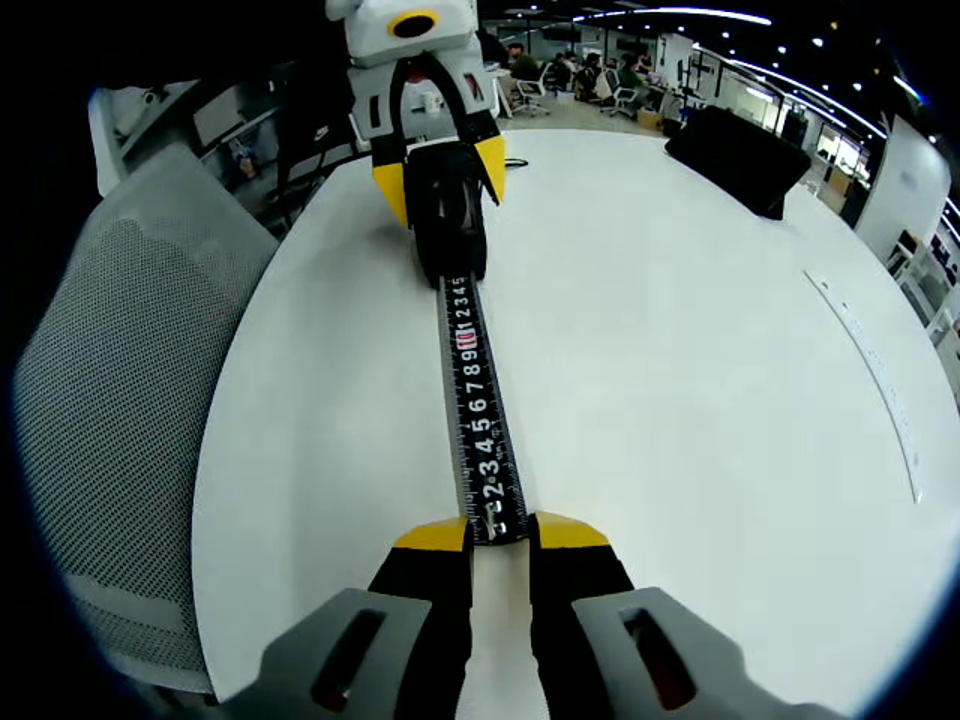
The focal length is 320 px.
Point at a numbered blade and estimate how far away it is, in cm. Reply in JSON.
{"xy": [495, 503], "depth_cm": 12.0}
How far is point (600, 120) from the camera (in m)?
3.245
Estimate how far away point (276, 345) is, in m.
0.194
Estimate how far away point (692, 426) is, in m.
0.140
